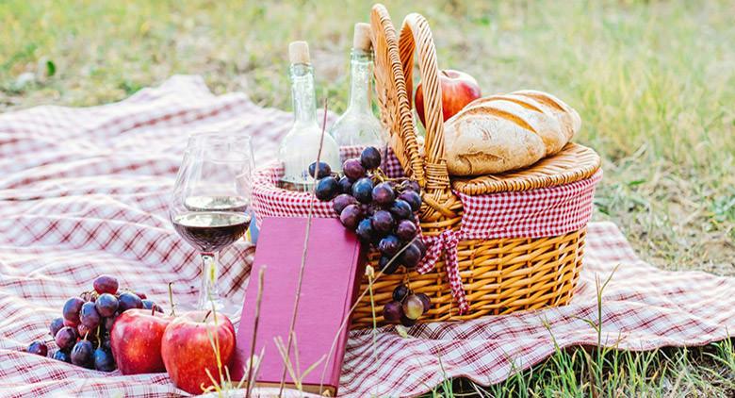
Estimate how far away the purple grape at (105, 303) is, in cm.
187.1
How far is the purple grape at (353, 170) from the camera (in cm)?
192.3
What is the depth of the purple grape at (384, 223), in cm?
187.0
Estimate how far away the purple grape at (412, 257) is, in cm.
188.6
